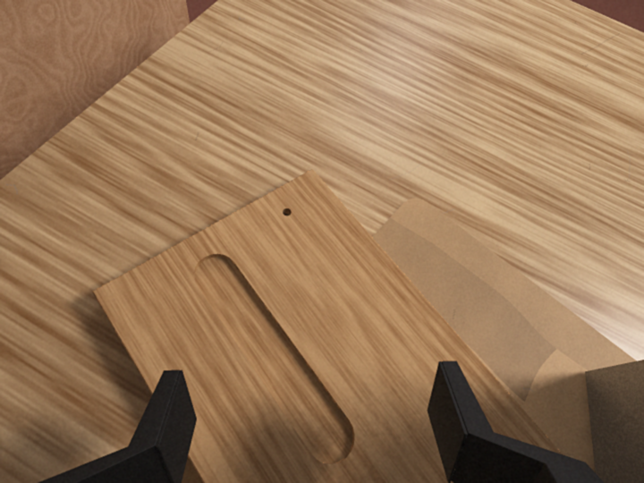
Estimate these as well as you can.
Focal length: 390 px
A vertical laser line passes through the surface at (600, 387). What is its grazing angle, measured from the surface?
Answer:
About 0°.
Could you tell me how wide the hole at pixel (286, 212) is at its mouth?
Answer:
About 0.4 centimetres.
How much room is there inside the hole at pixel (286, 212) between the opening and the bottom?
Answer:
About 0.5 centimetres.
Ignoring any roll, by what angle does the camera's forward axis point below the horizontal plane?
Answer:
About 63°.
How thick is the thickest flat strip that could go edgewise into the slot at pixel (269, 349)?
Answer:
About 1.8 centimetres.
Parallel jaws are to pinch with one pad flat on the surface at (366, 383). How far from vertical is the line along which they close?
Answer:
About 0°.
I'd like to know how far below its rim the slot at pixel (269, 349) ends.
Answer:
About 0.3 centimetres.
